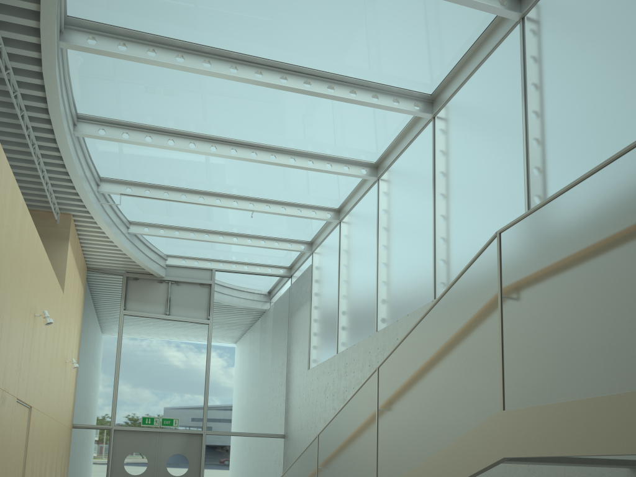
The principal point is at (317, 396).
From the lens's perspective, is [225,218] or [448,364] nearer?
[448,364]

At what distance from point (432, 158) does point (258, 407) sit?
7.31 metres

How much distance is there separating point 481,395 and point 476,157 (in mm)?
4113

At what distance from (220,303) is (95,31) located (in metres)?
7.28

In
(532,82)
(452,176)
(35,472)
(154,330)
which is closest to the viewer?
(532,82)

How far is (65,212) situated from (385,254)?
547cm

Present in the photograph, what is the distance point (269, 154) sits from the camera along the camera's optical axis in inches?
315

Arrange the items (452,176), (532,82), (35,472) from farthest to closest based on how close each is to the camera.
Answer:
(35,472)
(452,176)
(532,82)

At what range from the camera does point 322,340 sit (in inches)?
422

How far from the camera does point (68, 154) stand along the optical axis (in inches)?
278

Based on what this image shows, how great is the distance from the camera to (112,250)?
1075 cm

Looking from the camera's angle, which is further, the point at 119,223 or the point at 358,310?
the point at 119,223

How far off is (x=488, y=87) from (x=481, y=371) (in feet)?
14.6

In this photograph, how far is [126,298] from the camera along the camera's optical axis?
39.4 ft

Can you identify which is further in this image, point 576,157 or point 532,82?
point 532,82

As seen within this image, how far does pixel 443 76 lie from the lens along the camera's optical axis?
21.4 feet

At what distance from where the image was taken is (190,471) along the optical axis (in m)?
12.0

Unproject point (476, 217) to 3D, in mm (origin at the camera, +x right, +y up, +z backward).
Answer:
(1768, 1991, -5878)

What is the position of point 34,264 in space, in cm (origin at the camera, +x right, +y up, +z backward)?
(-344, 160, -641)

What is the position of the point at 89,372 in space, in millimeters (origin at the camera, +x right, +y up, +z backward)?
(-5002, 515, -11563)

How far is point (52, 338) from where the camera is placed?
26.4 feet

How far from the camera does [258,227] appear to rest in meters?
10.9

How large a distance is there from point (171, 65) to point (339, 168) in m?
3.17
